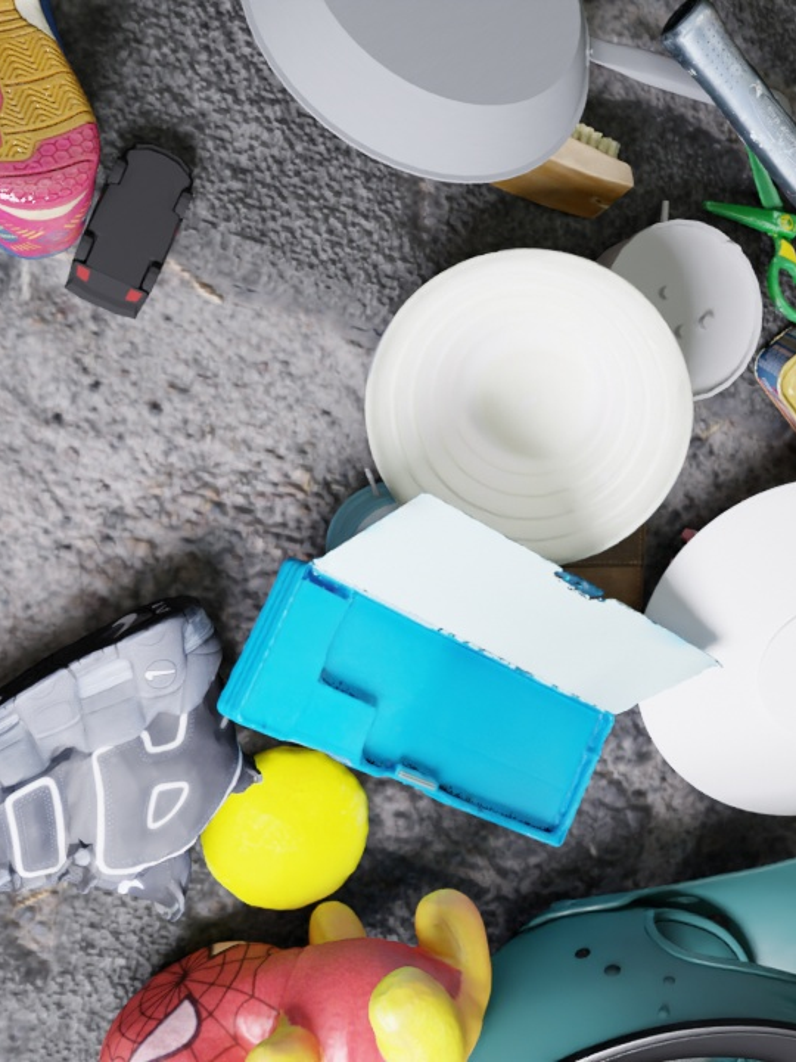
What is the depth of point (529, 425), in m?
0.73
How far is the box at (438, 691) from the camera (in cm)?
75.6
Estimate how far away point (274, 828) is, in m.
0.75
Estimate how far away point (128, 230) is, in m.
0.69
